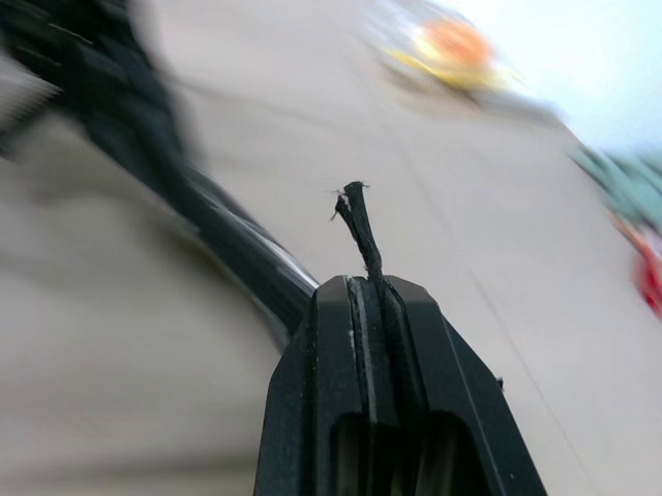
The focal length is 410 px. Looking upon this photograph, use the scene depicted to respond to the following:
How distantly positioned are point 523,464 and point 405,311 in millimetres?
28

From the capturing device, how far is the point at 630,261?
0.46m

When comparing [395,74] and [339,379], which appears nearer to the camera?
[339,379]

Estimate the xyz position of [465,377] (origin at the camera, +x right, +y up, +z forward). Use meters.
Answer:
(0.022, -0.020, 0.063)

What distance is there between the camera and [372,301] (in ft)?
0.26

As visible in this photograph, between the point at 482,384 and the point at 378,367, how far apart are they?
0.02 meters

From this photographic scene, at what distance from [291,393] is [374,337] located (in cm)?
1.7

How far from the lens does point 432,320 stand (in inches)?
2.82

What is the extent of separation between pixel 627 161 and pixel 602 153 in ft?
0.13

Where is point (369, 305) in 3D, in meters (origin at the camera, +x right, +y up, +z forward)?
(0.008, -0.011, 0.076)

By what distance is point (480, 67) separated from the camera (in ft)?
1.84

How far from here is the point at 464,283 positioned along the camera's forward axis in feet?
1.04

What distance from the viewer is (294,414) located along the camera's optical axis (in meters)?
0.06

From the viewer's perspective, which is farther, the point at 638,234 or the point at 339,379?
the point at 638,234

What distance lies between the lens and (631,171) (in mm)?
581

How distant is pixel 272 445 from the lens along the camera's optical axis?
0.06m
